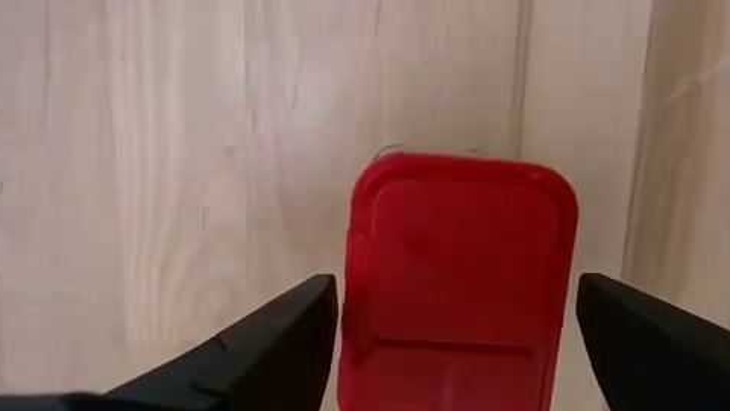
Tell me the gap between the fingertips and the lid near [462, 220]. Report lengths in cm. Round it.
2 cm
